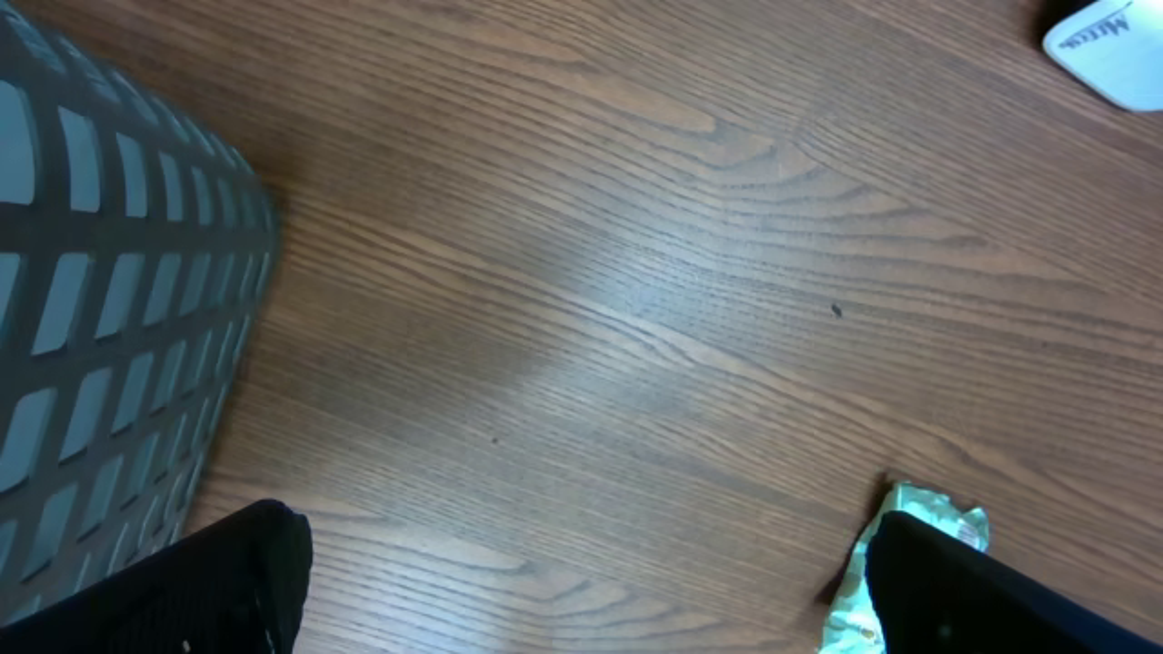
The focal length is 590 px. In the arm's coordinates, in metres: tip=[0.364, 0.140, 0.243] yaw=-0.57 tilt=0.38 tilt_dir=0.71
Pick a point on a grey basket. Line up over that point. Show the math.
Grey basket: at (139, 233)
Going straight down, the gripper lands at: (535, 346)
Offset right in the image ≈ -0.115 m
Offset up in the image ≈ 0.052 m
Image right, in the arm's axes = (cos(yaw), sin(yaw)) = (cos(-0.57), sin(-0.57)) = (0.842, -0.540)
Image up, in the arm's axes = (-sin(yaw), cos(yaw)) = (0.540, 0.842)
Move = offset right · image right + offset up · image up = -0.115 · (0.842, -0.540) + 0.052 · (0.540, 0.842) = (-0.069, 0.106) m
Goal = tip + move = (0.364, 0.140) + (-0.069, 0.106) = (0.295, 0.246) m
Length of the move = √((-0.069)² + 0.106²) = 0.126 m
Lined up to begin with (within 0.02 m)? 0.126 ≥ 0.02, so no
